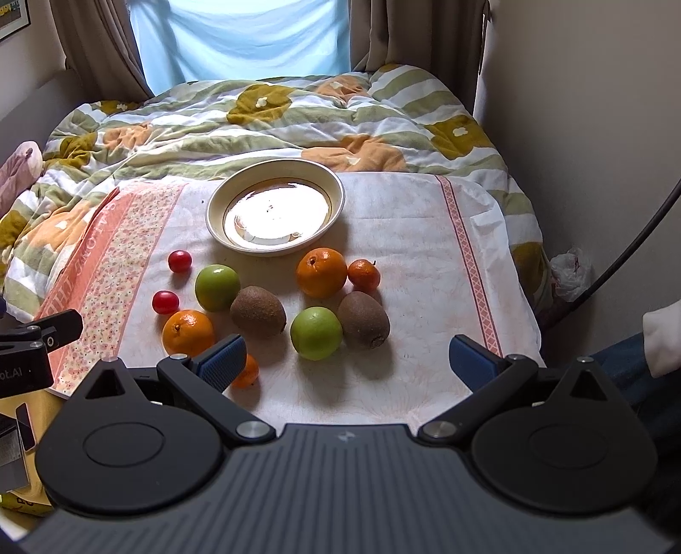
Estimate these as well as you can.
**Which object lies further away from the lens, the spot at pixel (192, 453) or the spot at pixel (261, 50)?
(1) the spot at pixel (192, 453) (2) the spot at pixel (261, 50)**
2

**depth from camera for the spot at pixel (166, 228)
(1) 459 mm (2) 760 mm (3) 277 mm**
1

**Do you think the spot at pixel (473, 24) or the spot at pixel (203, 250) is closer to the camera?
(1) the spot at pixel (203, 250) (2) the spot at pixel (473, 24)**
1

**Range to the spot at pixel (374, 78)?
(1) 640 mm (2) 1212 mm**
2

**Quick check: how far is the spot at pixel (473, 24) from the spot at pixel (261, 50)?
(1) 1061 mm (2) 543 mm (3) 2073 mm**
1

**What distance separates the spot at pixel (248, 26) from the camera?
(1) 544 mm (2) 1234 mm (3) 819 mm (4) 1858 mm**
2

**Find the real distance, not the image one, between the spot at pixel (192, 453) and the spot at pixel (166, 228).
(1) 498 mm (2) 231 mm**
1

